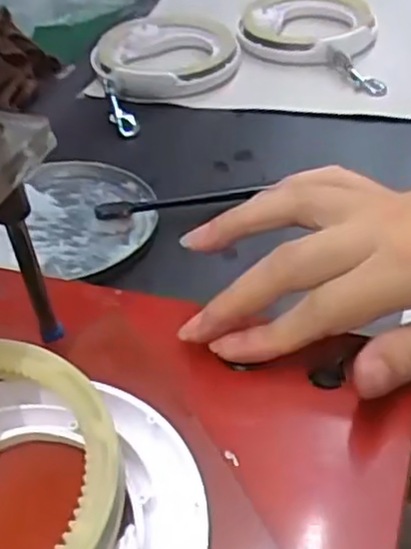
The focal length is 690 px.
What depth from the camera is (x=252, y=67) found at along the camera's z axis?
64.1 cm

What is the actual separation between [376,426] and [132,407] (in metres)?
0.10

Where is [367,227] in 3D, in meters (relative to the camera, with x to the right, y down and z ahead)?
(0.071, -0.021, 0.300)

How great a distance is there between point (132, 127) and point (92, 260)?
0.515ft

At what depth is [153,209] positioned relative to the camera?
47.2cm

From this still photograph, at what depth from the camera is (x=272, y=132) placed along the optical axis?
1.945 feet

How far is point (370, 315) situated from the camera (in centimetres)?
28.9

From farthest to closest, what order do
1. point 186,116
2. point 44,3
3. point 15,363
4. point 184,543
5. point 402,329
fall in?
1. point 44,3
2. point 186,116
3. point 402,329
4. point 15,363
5. point 184,543

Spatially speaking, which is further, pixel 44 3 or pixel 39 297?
pixel 44 3

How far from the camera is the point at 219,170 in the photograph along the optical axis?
0.52 metres

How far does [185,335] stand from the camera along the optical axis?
0.32 metres

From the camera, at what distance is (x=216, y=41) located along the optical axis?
654 mm

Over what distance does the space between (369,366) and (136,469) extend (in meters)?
0.10

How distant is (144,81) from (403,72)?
0.77 metres

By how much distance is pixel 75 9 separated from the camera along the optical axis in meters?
0.75

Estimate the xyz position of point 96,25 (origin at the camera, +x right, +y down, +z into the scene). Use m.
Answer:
(-0.117, -0.268, 0.760)

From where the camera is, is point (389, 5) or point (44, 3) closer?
point (44, 3)

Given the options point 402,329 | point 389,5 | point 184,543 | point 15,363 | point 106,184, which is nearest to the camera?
point 184,543

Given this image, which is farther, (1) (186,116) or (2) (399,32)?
(2) (399,32)

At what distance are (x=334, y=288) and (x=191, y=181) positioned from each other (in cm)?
24.9

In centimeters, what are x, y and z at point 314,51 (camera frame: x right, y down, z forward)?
(9.8, -20.0, 62.2)

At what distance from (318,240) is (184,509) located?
129 mm

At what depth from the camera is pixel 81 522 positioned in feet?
0.68
